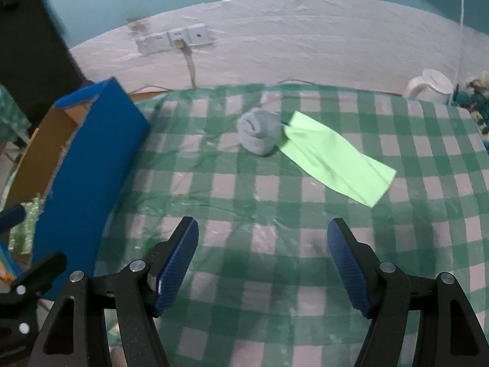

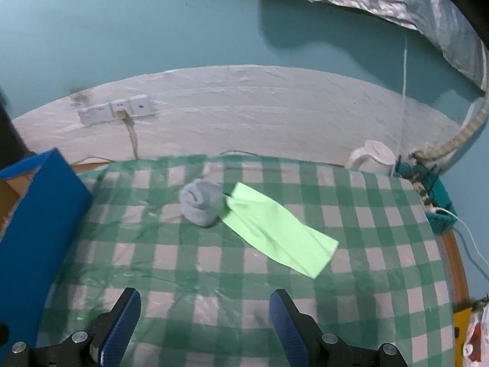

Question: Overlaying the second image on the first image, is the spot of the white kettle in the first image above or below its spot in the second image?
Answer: above

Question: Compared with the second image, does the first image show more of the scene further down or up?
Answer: down

